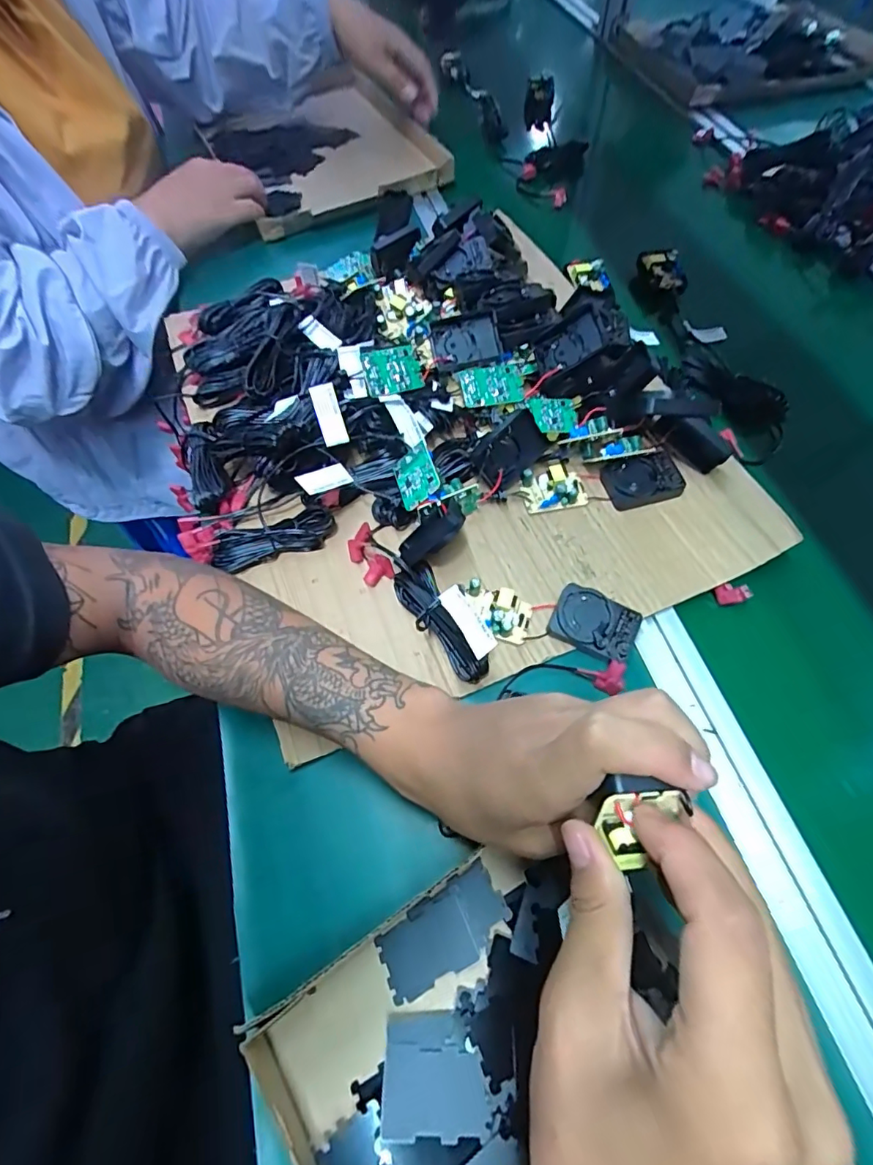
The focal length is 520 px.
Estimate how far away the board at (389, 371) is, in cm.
43.3
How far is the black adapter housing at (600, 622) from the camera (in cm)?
36.6
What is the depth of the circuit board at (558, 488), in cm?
42.8
